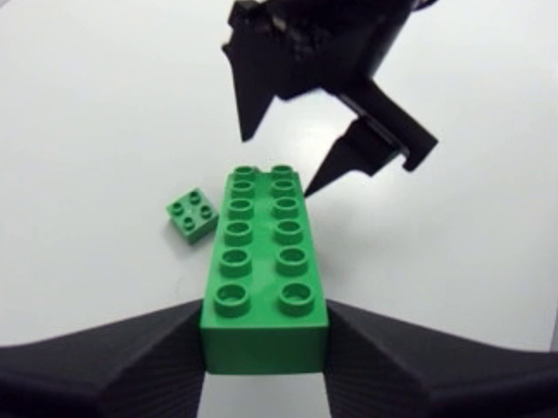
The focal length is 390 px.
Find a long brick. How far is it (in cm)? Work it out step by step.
Pixel: (265, 242)
Opposite edges: (209, 269), (318, 269)
Size in pixels = 318 - 209 = 109 px
Physical size ≈ 3.1 cm
Distance from the camera = focal length * physical size / size in pixels = 390 * 3.1 / 109 = 11.1 cm
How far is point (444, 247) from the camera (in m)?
0.307
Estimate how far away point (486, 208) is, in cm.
32.4
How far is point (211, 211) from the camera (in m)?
0.302
